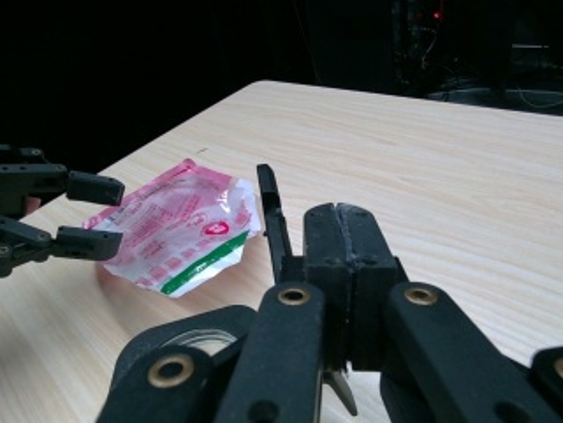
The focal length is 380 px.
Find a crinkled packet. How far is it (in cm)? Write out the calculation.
Location: (185, 219)
Endpoints: (112, 270), (250, 187)
Size in pixels = √((250 - 112)² + (270 - 187)²) = 161 px
Actual size ≈ 13.9 cm
Depth = focal length · actual size / size in pixels = 380 · 13.9 / 161 = 32.8 cm
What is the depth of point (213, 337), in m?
0.187
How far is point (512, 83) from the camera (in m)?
1.785
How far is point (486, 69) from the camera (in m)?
1.652
